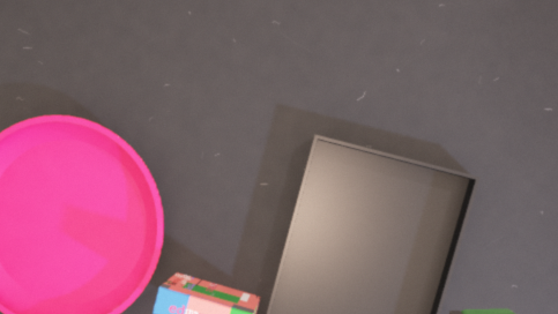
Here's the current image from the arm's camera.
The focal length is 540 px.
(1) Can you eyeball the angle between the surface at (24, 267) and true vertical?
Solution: 90 deg.
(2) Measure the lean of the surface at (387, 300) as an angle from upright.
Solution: 90 deg.
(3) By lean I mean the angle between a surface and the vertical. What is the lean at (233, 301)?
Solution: 0 deg.
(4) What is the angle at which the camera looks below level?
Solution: 86 deg.
